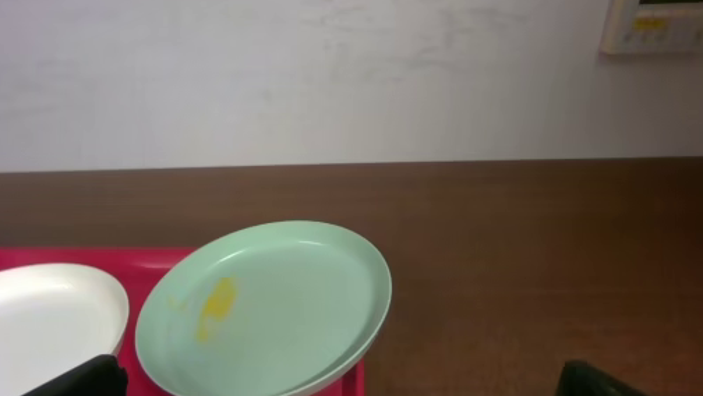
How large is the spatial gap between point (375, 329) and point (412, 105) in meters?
0.377

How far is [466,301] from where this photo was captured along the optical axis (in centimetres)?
37.1

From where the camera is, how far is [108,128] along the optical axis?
0.599 meters

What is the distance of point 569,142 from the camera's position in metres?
0.640

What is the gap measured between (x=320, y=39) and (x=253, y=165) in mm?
192

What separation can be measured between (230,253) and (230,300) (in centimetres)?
5.4

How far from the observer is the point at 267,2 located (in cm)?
54.0

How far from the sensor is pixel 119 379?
9.1 centimetres

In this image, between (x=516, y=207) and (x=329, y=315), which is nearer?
(x=329, y=315)

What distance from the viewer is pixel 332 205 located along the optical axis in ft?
1.719

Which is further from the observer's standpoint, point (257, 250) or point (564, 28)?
point (564, 28)

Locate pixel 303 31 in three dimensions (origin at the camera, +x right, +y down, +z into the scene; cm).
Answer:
(-5.9, -20.3, 55.6)

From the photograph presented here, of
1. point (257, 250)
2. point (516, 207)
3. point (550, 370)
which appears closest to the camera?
point (550, 370)

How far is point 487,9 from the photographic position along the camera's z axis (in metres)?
0.556

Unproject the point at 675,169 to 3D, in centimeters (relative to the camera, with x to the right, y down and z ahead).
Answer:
(43.4, -3.8, 61.6)

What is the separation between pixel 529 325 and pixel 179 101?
488 mm

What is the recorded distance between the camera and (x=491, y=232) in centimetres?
46.8

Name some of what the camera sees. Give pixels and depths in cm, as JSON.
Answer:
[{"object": "white plate", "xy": [2, 329], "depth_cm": 33.5}, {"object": "pale wall", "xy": [313, 62], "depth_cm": 57.3}]
